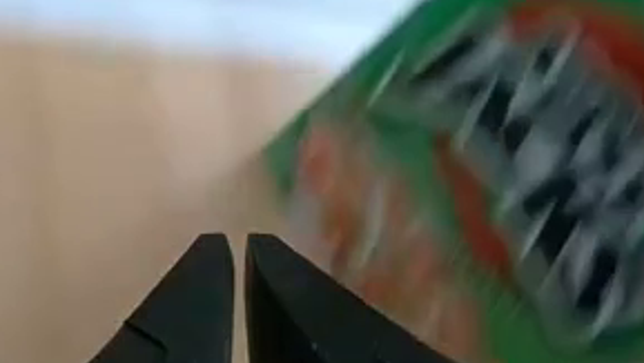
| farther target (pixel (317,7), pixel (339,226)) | pixel (317,7) |
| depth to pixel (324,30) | 22.3 cm |
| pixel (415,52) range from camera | 15.3 cm |
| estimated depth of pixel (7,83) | 15.8 cm |
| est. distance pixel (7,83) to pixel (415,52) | 9.1 cm |
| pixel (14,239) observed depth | 14.4 cm |
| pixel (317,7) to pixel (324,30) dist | 0.8 cm |
